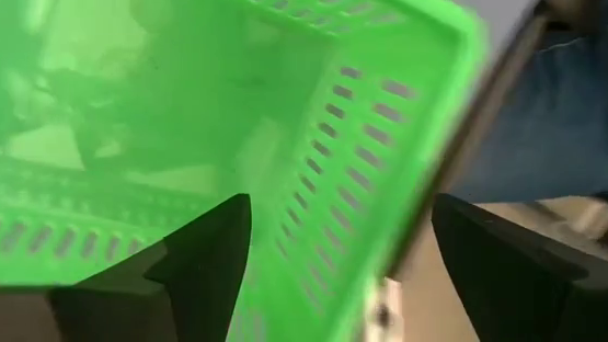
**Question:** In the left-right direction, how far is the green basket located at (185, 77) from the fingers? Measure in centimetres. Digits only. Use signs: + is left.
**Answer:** +5.4

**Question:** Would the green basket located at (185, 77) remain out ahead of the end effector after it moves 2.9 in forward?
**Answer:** no

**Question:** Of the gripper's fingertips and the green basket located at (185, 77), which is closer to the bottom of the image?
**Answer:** the gripper's fingertips

